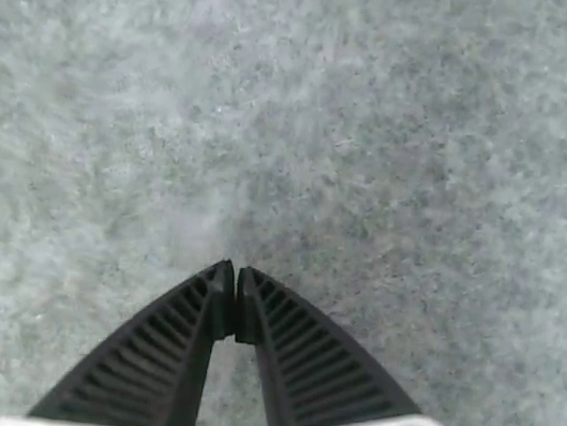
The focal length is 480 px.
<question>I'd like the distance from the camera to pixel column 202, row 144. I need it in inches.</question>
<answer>It's roughly 5.5 in from the lens.</answer>
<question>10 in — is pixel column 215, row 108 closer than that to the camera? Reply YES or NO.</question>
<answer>YES</answer>
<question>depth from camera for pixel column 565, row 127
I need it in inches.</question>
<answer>Estimated at 5.6 in.</answer>
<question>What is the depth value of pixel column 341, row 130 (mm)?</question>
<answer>Somewhere near 141 mm.</answer>
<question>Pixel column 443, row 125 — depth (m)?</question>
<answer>0.142 m.</answer>
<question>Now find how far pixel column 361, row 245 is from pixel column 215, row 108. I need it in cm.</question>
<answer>Around 5.8 cm, point to point.</answer>
